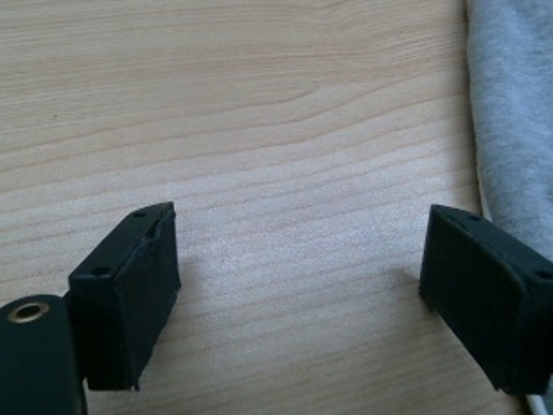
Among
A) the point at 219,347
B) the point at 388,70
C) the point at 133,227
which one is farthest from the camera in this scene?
the point at 388,70

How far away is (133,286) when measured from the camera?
0.067 m

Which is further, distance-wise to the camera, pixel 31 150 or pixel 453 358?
pixel 31 150

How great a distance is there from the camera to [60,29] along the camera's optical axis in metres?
0.157

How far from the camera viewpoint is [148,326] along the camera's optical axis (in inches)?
2.89

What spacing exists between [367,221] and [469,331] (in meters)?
0.046

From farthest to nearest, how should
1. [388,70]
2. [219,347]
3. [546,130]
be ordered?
[388,70]
[546,130]
[219,347]

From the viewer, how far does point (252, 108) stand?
0.450 feet

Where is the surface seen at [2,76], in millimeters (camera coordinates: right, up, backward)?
(-104, 50, -143)

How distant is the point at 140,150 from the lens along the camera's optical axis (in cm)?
12.7

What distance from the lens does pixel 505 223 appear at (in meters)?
0.109

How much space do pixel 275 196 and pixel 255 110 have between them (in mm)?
36

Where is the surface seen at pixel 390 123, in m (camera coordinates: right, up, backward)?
(0.039, 0.029, -0.135)

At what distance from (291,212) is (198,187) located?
30 mm

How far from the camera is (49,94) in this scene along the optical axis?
0.455 ft

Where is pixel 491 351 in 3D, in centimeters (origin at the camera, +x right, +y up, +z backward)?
(3.8, -2.6, -7.0)

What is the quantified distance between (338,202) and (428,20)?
98 mm

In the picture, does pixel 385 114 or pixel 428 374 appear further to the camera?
pixel 385 114

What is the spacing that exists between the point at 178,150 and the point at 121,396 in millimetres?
74

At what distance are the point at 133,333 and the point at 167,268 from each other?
0.061ft

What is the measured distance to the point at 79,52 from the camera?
0.150 meters

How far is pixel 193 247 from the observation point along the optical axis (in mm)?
111
